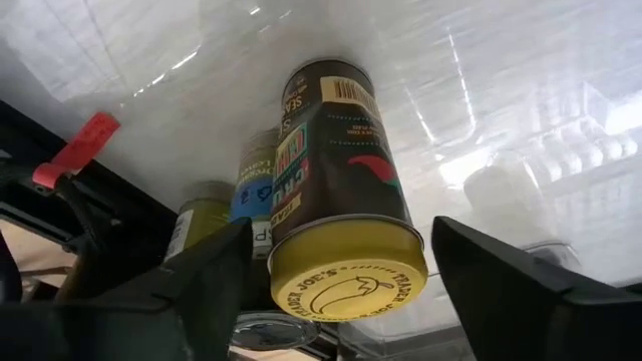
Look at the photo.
How much more depth does pixel (478, 127) have than pixel (265, 338)? Use m. Roughly is fine. Leave out the unit.
Answer: 0.07
How much distance lies between pixel (265, 338) and pixel (149, 222), point to point? Use m. Roughly is fine. Leave out the unit.
Answer: 0.13
Pixel (90, 255) — depth? Use m. Roughly is fine. Leave out the unit.
Answer: 0.21
Estimate depth: pixel (149, 222). Use m. Roughly is fine. Leave out the unit.
Answer: 0.22
Give the 3D distance separating pixel (64, 67) and pixel (478, 103). Use m. Roughly is fine. Leave out the unit.
Answer: 0.23
Where along the depth axis is pixel (478, 103), counting from the camera? Use m. Roughly is fine. Leave out the unit.
Answer: 0.20
Relative to the camera, is pixel (424, 173) nearer than pixel (64, 67)? Write 1 for yes and 0 for no.
Answer: 0
